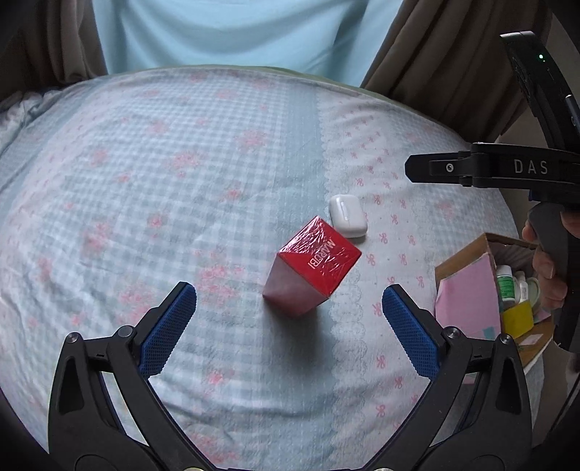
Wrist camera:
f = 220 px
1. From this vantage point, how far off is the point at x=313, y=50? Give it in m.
0.565
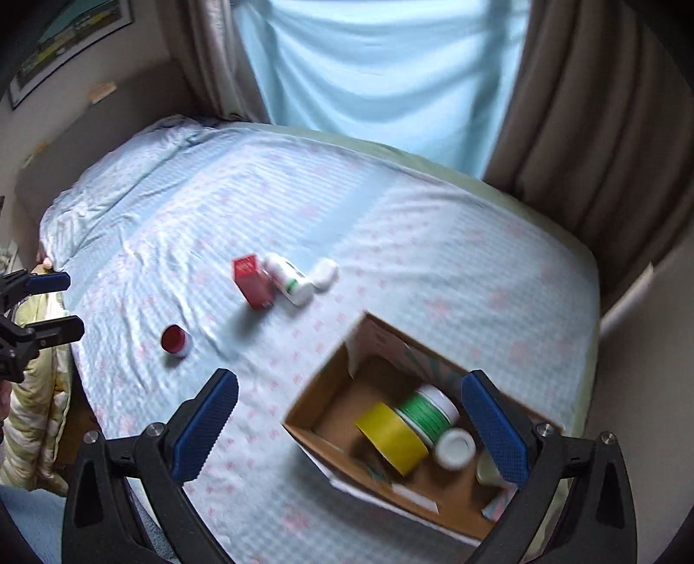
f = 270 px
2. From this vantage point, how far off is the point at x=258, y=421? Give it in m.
0.336
